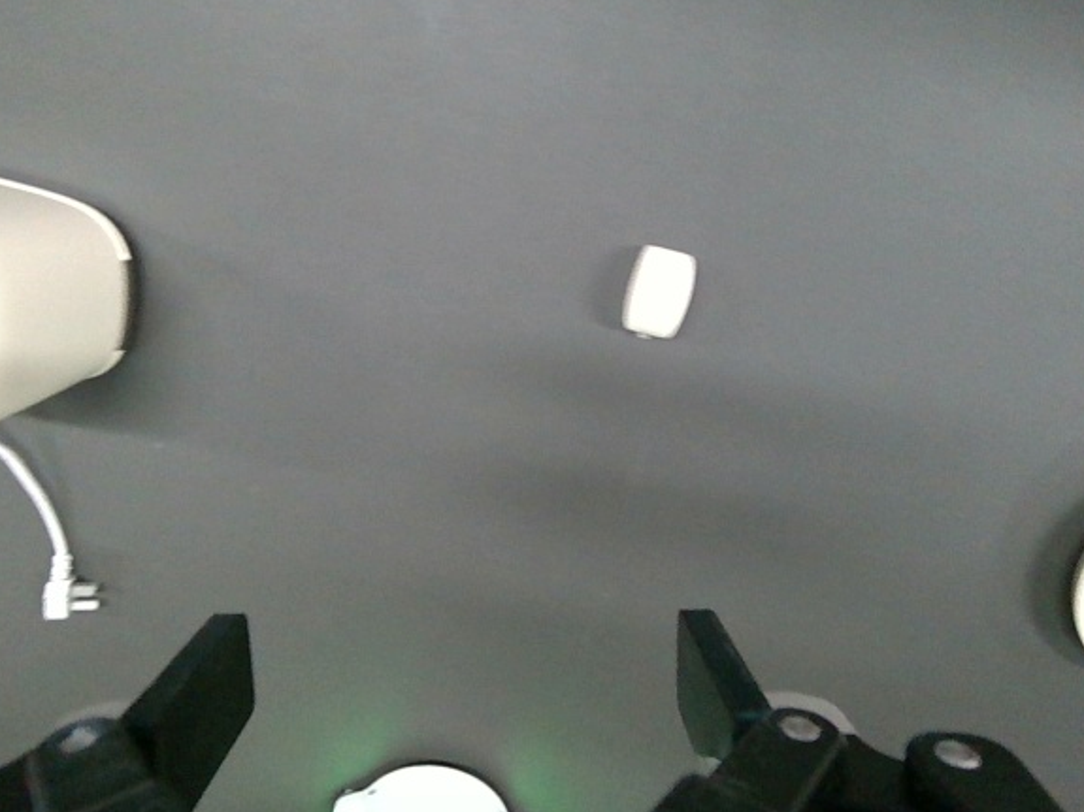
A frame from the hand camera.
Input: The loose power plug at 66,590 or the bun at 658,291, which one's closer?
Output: the bun
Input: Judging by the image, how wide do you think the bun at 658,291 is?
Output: 2 inches
